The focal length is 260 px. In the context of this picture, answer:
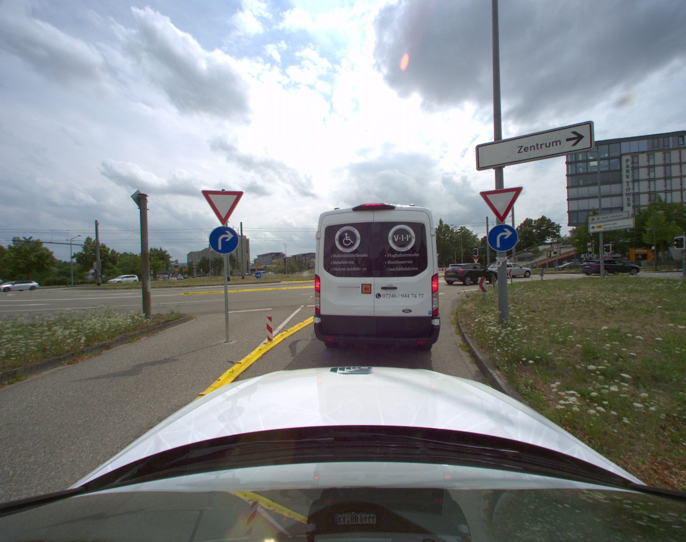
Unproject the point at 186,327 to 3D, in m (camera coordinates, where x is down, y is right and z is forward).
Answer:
(1.56, -4.37, 6.94)

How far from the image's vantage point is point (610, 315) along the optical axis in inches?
245

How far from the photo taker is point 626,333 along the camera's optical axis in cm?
473

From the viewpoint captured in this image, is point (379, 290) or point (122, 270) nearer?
point (379, 290)

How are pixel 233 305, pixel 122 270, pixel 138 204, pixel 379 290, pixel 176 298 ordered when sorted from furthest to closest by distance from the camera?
1. pixel 122 270
2. pixel 176 298
3. pixel 233 305
4. pixel 138 204
5. pixel 379 290

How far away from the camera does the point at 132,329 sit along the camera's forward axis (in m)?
6.09

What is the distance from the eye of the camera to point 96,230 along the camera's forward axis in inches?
1343

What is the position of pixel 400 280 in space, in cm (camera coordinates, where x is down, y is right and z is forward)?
(17, 81, 393)

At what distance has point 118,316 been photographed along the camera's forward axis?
6788 millimetres

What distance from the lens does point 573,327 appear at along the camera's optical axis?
527cm

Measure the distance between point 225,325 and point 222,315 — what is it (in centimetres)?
174

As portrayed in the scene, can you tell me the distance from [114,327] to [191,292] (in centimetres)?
1378

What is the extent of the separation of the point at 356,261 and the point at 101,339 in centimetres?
556

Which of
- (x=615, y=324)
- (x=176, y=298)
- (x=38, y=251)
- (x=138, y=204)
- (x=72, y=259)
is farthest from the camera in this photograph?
(x=72, y=259)

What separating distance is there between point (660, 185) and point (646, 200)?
415cm

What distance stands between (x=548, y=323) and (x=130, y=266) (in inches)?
3931

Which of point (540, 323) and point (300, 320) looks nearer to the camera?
point (540, 323)

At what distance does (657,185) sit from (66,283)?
139 m

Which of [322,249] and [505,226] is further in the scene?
[505,226]

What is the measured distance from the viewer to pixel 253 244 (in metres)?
5.68

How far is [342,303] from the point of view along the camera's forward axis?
400 cm

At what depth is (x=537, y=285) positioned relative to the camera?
14115 millimetres

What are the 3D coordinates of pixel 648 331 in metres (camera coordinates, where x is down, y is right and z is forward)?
(1.08, 5.33, 4.56)
